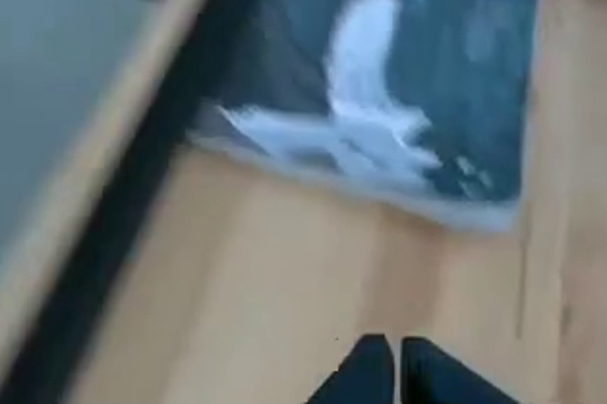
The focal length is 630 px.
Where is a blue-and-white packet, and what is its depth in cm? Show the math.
Position in the image: (385, 64)
Opposite edges: (258, 5), (527, 91)
Size in pixels = √((527 − 258)² + (91 − 5)²) = 282 px
Actual size ≈ 15.2 cm
Distance = focal length × actual size ÷ size in pixels = 630 × 15.2 ÷ 282 = 34.0 cm
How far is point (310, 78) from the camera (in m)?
0.317
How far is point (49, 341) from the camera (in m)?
0.231
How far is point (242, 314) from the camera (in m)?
0.259
